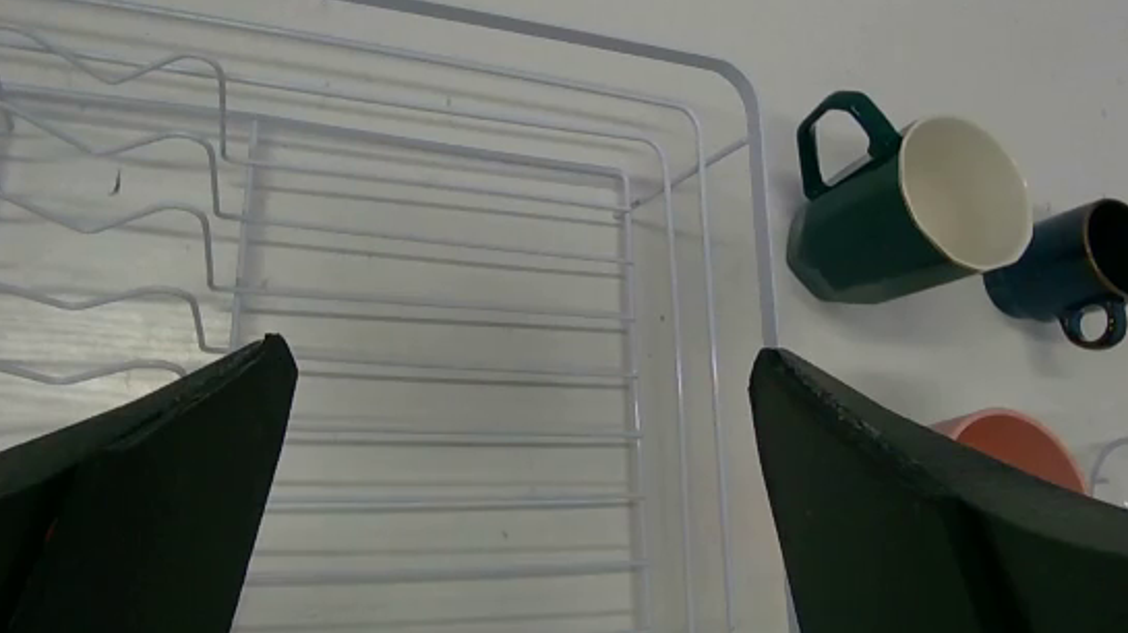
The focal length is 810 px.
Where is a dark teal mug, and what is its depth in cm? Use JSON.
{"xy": [859, 220], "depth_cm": 41.4}
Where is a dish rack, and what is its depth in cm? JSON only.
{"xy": [483, 245], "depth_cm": 42.1}
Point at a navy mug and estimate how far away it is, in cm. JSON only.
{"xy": [1089, 259], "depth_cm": 46.0}
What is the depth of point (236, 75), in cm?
40.0
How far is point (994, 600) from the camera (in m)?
0.069
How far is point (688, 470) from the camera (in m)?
0.427
